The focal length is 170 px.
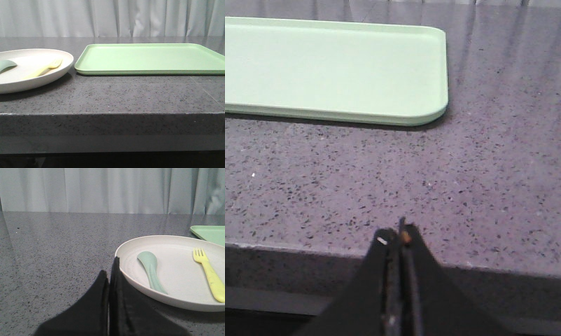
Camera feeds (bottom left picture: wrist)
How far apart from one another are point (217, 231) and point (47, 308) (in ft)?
1.658

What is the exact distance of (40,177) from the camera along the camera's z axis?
2.310 ft

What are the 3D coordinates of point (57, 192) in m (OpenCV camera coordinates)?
(-0.231, -0.217, 0.728)

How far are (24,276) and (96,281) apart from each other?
0.751 ft

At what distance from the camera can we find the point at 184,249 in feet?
1.225

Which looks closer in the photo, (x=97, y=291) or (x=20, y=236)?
(x=97, y=291)

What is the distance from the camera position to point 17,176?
70.5cm

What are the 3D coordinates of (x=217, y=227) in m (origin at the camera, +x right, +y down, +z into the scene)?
(0.322, -0.051, 0.532)

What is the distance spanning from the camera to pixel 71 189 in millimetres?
723

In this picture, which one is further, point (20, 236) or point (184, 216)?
point (184, 216)

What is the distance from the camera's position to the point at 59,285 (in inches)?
10.45

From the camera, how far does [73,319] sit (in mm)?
62

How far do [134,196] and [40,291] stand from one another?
0.593 metres

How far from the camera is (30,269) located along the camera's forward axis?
31.0 cm

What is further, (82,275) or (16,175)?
(16,175)

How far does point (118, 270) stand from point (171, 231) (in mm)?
457

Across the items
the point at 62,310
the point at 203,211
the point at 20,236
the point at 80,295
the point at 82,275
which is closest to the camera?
the point at 62,310

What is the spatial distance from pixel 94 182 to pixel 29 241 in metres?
0.395

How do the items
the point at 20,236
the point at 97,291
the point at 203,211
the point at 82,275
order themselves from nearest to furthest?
the point at 97,291
the point at 82,275
the point at 20,236
the point at 203,211

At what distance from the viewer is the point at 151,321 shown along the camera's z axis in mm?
65

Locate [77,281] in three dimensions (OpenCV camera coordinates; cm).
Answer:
(-5.6, 6.0, 27.4)

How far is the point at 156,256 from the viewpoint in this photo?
35.0 cm

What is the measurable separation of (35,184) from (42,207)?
0.096 metres
